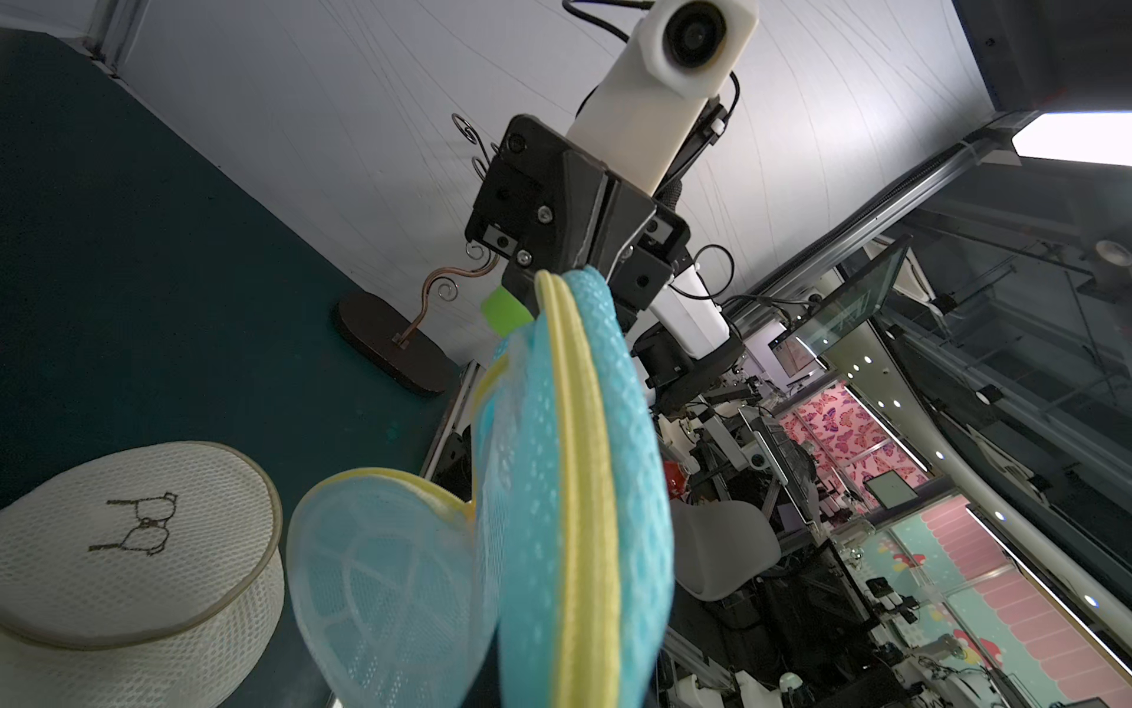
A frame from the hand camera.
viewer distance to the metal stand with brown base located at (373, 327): 21 inches
